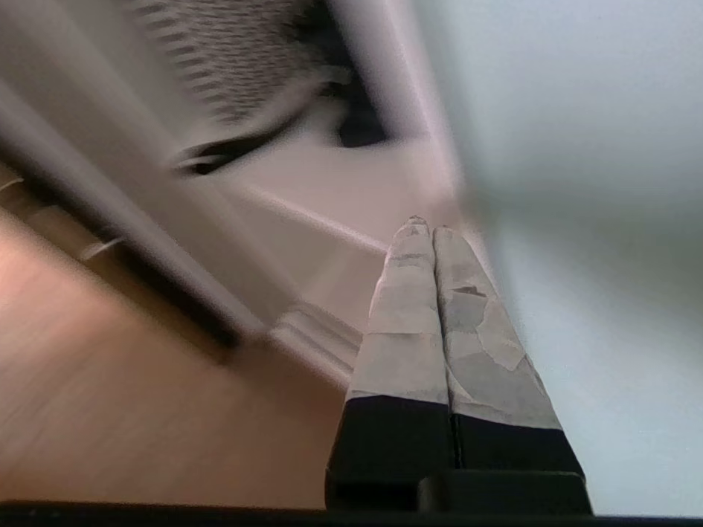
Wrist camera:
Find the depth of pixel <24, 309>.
1.7 meters.
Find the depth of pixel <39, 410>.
1.4 meters.
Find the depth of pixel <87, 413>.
1.3 meters.
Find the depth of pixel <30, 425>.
1.4 meters.
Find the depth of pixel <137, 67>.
0.7 meters.
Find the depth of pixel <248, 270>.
1.0 meters.
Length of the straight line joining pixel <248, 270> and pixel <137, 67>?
0.4 meters.
